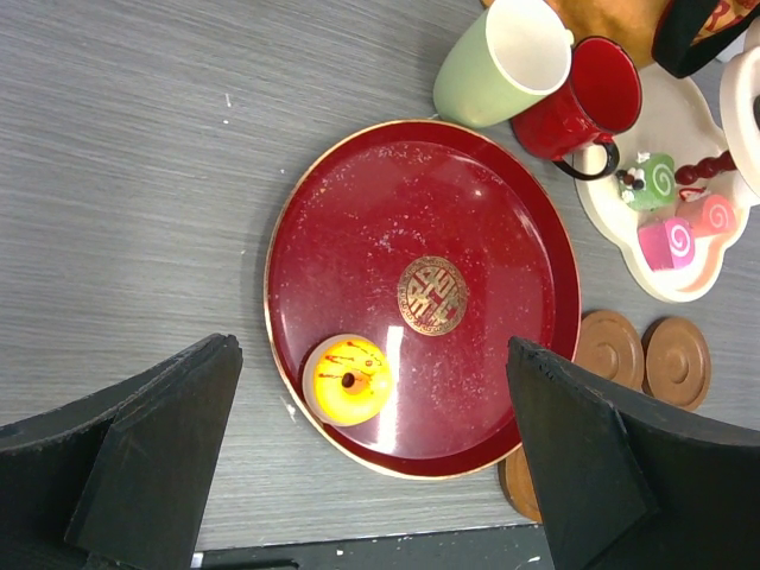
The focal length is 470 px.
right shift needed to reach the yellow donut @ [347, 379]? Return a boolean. false
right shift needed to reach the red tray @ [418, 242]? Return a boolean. true
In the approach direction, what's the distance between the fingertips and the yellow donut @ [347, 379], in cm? About 9.8cm, forward only.
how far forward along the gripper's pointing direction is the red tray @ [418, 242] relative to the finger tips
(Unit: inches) 8.3in ahead.
